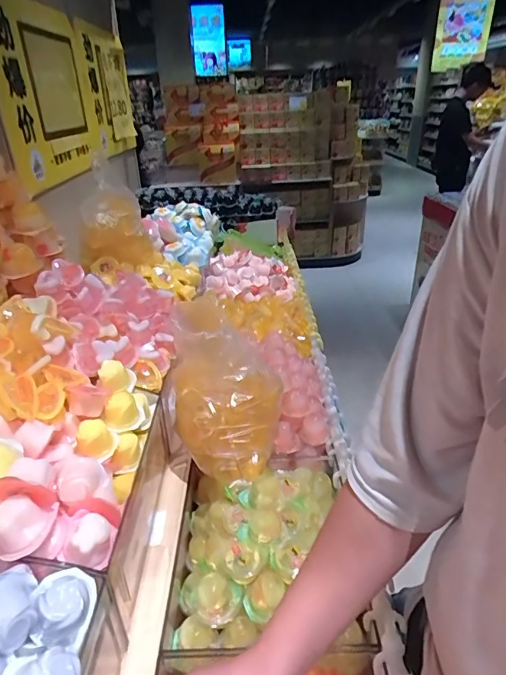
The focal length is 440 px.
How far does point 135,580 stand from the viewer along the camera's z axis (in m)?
0.52

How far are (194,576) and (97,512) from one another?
20.6 cm

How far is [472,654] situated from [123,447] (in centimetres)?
42.9

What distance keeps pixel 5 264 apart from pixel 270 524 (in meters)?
0.61

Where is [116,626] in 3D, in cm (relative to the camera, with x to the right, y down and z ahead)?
(-15.9, 33.6, 51.3)

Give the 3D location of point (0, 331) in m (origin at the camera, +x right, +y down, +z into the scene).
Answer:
(-0.334, -0.007, 0.584)

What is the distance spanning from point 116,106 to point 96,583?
171.9 cm

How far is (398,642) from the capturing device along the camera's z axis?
0.46 m

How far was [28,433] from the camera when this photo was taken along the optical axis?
51.3cm

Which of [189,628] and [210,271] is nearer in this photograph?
[189,628]

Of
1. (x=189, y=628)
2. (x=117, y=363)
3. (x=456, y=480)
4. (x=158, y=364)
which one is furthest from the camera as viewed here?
(x=158, y=364)

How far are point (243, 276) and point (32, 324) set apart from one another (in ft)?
2.72

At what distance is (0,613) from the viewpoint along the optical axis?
1.191 ft

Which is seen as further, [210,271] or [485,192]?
[210,271]

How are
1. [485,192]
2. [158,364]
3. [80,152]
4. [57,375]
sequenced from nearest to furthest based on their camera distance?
[485,192] → [57,375] → [158,364] → [80,152]

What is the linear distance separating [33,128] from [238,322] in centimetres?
65.8

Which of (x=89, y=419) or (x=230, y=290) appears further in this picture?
(x=230, y=290)

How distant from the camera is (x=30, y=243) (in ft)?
2.75

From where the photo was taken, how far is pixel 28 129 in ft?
3.36

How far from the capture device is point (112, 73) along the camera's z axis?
1.59m

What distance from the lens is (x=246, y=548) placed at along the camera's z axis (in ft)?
1.89

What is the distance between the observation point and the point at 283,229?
2.02 meters

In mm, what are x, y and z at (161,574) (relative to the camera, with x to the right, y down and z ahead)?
(-121, 314, 584)
